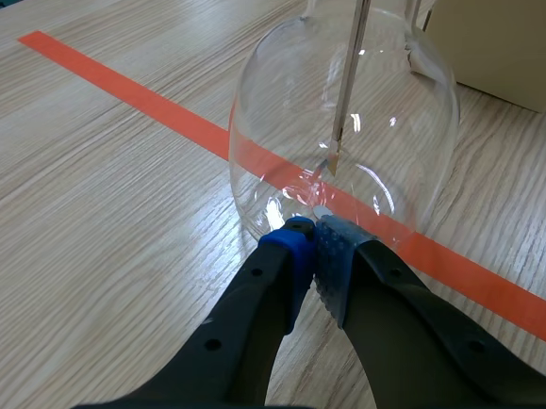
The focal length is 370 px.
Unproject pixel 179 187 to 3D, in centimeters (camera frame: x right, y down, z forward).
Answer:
(-5.2, -1.0, 20.8)

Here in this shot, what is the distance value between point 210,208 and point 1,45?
246 mm

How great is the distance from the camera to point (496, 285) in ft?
0.552

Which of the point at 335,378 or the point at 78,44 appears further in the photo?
the point at 78,44

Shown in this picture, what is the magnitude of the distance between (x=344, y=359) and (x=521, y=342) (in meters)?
0.077

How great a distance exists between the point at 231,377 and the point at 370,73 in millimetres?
98

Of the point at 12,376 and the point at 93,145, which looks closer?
the point at 12,376

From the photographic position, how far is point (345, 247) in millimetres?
103

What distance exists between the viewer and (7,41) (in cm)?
30.8

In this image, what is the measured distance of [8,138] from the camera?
23.5 cm

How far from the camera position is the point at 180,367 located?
0.062 metres

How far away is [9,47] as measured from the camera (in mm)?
303

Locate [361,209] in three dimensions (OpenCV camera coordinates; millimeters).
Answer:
(36, 2, 150)

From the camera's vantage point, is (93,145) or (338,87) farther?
(93,145)

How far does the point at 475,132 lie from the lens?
0.772ft

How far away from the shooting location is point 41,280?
174 millimetres

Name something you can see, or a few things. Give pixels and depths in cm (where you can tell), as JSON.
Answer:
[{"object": "thin rod", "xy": [351, 78], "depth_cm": 11.8}, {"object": "small strip", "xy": [332, 159]}]

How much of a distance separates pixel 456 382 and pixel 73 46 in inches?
13.58
